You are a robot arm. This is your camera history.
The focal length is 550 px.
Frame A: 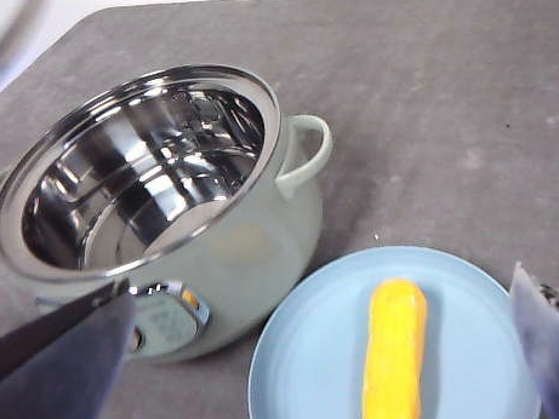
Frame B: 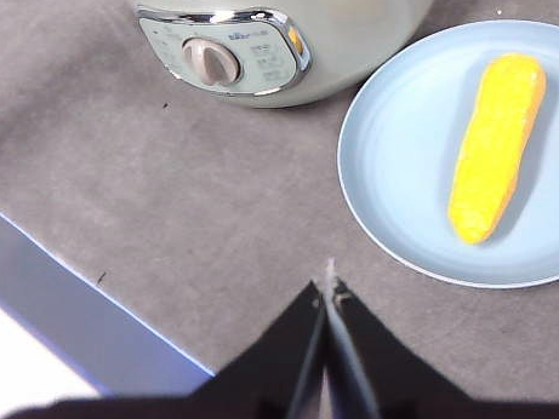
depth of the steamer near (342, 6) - 342 mm
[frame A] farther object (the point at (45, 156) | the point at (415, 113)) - the point at (415, 113)
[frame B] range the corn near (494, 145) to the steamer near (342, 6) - 130 mm
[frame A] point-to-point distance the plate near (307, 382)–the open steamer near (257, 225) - 122 mm
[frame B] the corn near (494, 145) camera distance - 324 mm
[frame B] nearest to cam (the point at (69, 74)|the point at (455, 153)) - the point at (455, 153)
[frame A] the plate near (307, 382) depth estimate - 407 mm
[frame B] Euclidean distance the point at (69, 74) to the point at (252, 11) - 284 mm
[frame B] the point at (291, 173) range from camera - 410 mm
